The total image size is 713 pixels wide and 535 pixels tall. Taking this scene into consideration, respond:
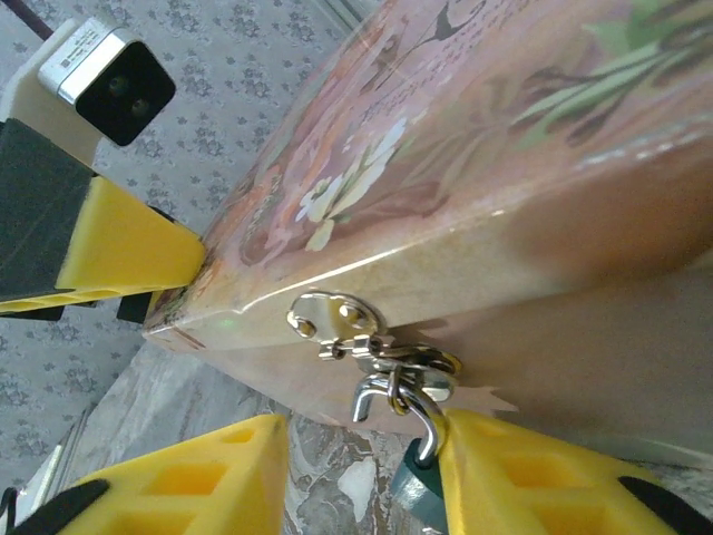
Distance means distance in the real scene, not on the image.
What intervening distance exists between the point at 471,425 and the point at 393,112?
2.54 inches

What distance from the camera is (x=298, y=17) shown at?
672mm

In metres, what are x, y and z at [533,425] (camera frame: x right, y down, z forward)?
(0.040, 0.036, 0.098)

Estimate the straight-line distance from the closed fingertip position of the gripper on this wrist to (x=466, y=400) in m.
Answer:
0.03

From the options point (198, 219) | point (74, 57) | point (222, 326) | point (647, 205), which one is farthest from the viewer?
point (198, 219)

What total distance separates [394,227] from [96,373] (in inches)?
28.84

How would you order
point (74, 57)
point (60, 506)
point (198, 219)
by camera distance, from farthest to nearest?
1. point (198, 219)
2. point (74, 57)
3. point (60, 506)

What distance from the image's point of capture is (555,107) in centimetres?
4.8

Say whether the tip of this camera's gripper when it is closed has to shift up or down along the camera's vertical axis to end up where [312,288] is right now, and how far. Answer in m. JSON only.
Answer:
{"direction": "up", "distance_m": 0.032}

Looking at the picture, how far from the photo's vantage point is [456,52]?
82mm

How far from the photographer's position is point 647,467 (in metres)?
0.10

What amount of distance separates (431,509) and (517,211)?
7.1cm

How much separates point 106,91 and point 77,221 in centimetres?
9.4

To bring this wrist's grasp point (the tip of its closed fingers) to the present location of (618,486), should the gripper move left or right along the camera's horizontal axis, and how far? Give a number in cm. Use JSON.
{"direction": "right", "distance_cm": 3.6}

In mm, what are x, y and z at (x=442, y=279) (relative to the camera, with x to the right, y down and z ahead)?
(11, 1, 57)

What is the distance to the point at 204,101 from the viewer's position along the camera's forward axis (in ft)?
2.11

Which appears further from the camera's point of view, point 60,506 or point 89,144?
point 89,144

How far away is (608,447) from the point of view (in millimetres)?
96

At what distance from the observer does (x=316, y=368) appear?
119mm

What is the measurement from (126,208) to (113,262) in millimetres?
16

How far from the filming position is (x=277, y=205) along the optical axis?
12.0cm

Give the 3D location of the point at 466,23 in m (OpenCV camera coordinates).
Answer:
(0.022, -0.050, 0.089)

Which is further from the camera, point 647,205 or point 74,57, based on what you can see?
point 74,57

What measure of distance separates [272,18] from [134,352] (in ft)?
1.82

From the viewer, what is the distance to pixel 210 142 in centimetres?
65.7

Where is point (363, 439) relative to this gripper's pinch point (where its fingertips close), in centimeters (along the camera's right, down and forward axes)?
(0.1, 3.1, 7.4)

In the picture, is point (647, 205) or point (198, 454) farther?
point (198, 454)
